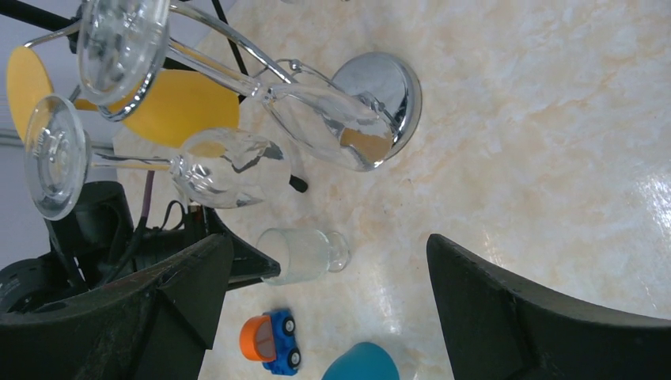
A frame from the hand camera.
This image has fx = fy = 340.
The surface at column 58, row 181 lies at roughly 191 millimeters from the camera.
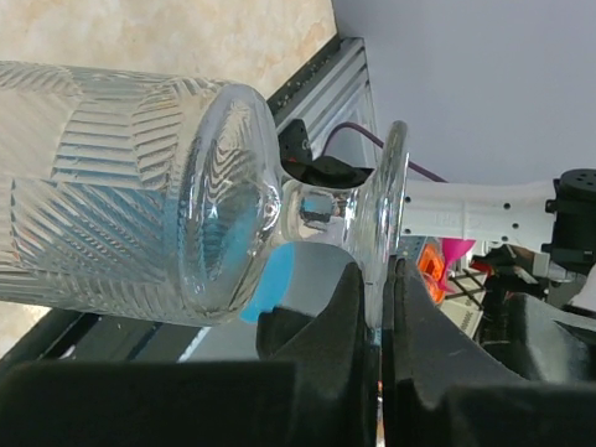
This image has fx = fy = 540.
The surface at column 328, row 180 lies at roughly 568 millimeters from the camera.
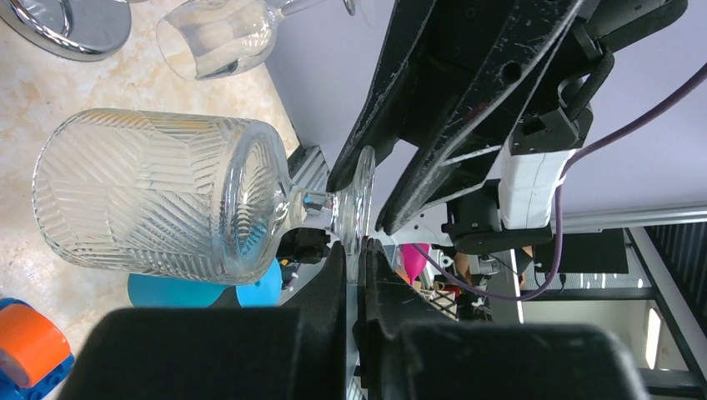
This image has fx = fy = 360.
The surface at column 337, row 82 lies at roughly 797 millimeters from the camera.
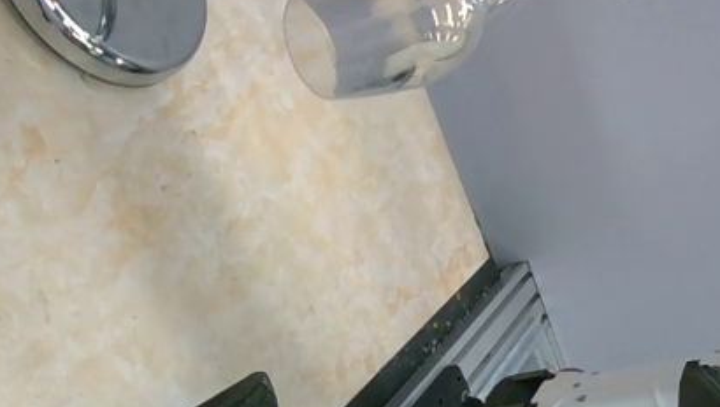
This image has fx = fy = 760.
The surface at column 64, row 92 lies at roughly 511 millimeters from the camera.
